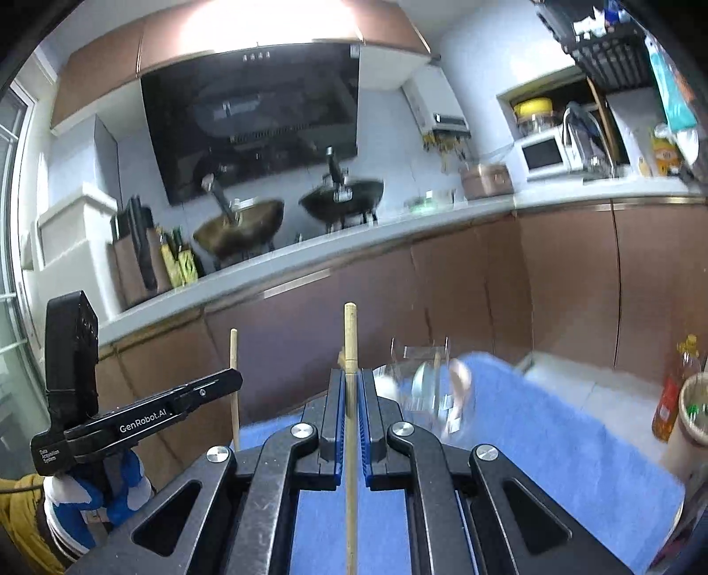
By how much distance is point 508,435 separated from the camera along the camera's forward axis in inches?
12.70

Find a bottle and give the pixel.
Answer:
(672,398)

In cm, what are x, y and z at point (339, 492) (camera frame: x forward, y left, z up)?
(32.7, 1.5, -26.5)

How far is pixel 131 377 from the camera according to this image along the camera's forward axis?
0.483 metres

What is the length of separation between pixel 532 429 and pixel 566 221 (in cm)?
84.4

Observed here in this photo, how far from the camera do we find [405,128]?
4.350 feet

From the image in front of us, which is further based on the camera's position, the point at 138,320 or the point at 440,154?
the point at 440,154

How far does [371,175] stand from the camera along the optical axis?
4.225ft

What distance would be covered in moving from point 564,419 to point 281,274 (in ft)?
2.057

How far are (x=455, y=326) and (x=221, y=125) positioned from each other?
1082 millimetres

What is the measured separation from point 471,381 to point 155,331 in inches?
24.50

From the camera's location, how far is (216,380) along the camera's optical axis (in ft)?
0.597

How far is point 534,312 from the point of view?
102.3cm

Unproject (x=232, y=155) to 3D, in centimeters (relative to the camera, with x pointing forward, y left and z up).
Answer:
(92.8, 48.8, 63.1)

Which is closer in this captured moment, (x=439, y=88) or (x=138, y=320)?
(x=138, y=320)

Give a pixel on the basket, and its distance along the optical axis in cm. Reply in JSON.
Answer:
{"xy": [424, 389], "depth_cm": 28.9}

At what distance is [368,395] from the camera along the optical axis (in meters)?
0.098

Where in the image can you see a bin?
(695, 411)

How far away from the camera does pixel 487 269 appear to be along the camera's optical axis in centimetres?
88.2

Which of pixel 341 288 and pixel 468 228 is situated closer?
pixel 341 288
